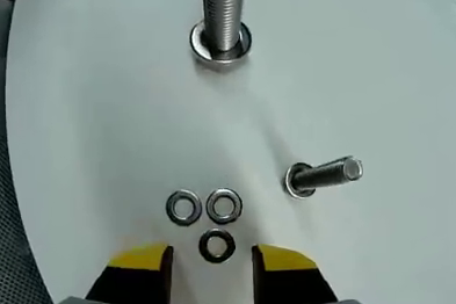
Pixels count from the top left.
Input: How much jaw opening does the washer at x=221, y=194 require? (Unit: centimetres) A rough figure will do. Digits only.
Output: 2
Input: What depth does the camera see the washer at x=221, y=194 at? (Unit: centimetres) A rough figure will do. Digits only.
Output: 13
